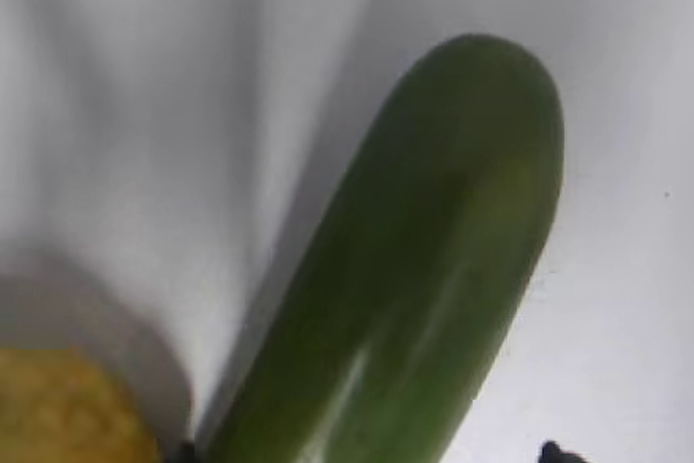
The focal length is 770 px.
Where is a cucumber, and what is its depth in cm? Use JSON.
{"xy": [372, 392], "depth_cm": 14.8}
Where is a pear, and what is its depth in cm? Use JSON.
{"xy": [10, 454], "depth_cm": 13.8}
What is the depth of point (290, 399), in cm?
15.2
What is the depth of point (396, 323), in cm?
14.5
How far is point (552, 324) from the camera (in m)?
0.19
